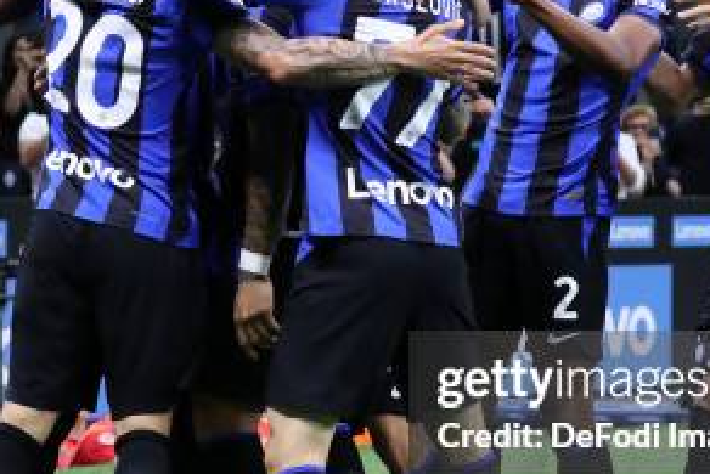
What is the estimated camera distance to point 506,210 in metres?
9.18

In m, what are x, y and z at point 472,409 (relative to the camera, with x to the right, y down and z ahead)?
(0.32, 0.47, 8.71)

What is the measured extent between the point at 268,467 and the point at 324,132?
88 cm

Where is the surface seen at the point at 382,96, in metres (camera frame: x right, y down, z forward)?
(0.07, -0.36, 8.14)

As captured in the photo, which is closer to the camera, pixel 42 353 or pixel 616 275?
pixel 42 353

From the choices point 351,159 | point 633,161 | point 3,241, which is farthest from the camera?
point 633,161

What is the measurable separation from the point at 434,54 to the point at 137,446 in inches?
49.6

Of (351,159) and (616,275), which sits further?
(616,275)

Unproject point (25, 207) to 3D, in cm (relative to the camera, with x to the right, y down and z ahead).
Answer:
(-186, -17, 1794)

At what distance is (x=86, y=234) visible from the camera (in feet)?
26.7

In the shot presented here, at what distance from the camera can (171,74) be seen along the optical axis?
8178mm

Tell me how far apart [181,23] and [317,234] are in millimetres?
646

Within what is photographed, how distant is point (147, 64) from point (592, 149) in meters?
1.63

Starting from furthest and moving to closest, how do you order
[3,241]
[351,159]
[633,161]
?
[633,161]
[3,241]
[351,159]

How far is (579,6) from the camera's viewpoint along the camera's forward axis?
359 inches

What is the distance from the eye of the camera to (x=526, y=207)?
9.16 m

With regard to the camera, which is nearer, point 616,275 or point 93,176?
point 93,176

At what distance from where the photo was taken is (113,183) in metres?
8.14

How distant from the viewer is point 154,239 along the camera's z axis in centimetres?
815

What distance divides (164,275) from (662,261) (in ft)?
42.3

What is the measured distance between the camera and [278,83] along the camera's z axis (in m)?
7.99

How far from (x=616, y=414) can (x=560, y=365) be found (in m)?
5.44

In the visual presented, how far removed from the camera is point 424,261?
323 inches
